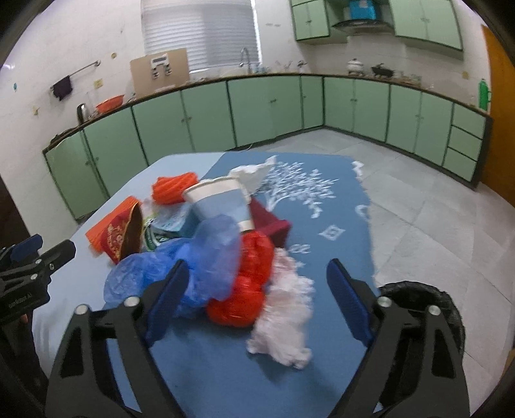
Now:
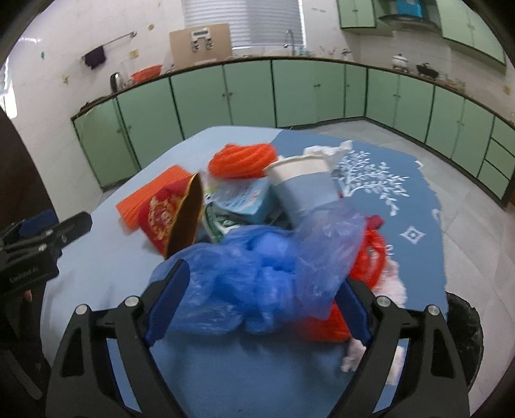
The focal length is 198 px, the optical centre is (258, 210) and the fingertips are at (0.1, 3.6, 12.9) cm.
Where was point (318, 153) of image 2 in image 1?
[238, 173]
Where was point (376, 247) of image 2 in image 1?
[260, 246]
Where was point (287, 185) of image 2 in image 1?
[199, 205]
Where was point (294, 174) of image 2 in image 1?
[205, 195]
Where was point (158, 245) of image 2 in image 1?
[116, 262]
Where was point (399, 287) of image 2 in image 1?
[296, 279]
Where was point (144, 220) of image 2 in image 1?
[105, 243]
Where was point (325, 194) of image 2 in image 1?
[235, 208]
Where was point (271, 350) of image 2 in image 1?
[195, 335]
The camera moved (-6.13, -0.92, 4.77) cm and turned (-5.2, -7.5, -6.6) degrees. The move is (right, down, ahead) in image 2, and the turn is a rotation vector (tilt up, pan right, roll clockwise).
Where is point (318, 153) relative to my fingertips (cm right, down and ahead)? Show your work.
Same point in image 1: (238, 173)
Lens distortion: small
With the camera's turn undone = (238, 173) rotated by (5.2, 7.5, 6.6) degrees = (269, 154)
Disparity in x = 269 - 318 = -49 px
Pixels from centre = 269 - 258 = 11 px
Depth = (focal length · move right - pixels from centre · move ahead) / disparity = (198 · (-6.13) - 11 · 4.77) / (-49) = (-1213.74 - 52.47) / (-49) = -1266.21 / (-49) = 25.8 cm
Right of the camera ≈ 8.3 cm
Down from the camera ≈ -7.9 cm
From the fingertips = (right, down, depth) - fingertips = (8.3, -7.9, 25.8) - (0.1, 3.6, 12.9) = (8.2, -11.5, 12.9) cm
Between the fingers? no
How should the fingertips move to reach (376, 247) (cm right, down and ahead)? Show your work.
Same point in image 1: (260, 246)
Lens distortion: too large to triangulate
Depth by eye ≈ 11.8 cm
Right of the camera ≈ 8.2 cm
Down from the camera ≈ 2.6 cm
From the fingertips = (right, down, depth) - fingertips = (8.2, 2.6, 11.8) - (0.1, 3.6, 12.9) = (8.1, -1.0, -1.1) cm
Between the fingers? no
